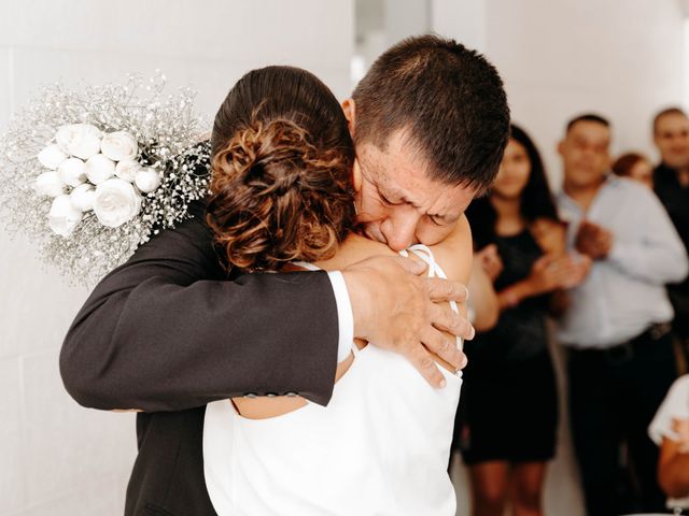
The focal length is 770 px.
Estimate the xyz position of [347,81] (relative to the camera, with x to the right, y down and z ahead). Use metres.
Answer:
(0.01, -0.59, 2.56)

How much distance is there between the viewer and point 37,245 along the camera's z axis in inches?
66.6

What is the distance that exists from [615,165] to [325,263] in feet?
12.2

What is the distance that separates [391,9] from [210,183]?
9.19ft

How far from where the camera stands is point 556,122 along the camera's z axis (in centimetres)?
389

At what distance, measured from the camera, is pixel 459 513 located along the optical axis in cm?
350

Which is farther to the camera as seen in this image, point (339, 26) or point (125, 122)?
point (339, 26)

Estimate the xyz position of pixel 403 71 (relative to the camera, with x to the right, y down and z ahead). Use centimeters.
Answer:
(8, -26, 107)

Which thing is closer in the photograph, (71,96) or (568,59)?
(71,96)

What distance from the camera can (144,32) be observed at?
190cm

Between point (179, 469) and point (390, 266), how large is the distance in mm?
441

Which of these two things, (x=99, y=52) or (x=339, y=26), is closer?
(x=99, y=52)

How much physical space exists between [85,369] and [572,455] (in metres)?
3.49

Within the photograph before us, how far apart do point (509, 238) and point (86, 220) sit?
2410mm

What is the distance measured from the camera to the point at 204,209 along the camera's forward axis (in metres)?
1.01

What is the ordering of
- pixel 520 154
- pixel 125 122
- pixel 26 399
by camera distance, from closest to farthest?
1. pixel 125 122
2. pixel 26 399
3. pixel 520 154

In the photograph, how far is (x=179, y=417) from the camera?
3.64ft

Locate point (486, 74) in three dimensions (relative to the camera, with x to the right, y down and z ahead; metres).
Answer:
(0.19, -0.25, 1.05)

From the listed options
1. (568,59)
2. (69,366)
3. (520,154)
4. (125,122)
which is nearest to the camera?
(69,366)

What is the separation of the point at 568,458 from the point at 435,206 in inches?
125

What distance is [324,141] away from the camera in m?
0.92

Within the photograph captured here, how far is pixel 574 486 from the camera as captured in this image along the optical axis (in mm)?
3910

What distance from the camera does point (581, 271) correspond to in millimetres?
3312
